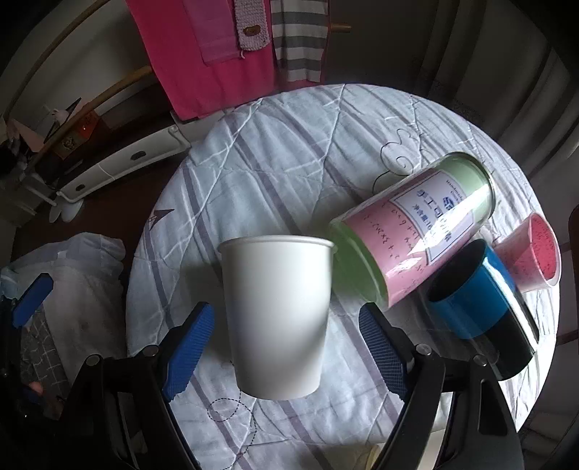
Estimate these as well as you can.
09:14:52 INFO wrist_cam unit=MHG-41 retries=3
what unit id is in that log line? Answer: MHG-41
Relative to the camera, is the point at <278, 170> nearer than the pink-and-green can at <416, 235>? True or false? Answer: False
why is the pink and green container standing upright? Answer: it isn't upright, it's lying on its side on the table.
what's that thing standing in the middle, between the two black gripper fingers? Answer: it's a plain white cup that gets narrower toward the bottom.
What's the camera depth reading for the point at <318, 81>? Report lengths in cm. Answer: 74.6 cm
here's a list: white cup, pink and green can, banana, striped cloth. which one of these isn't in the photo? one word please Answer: banana
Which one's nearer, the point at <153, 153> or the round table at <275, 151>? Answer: The round table at <275, 151>
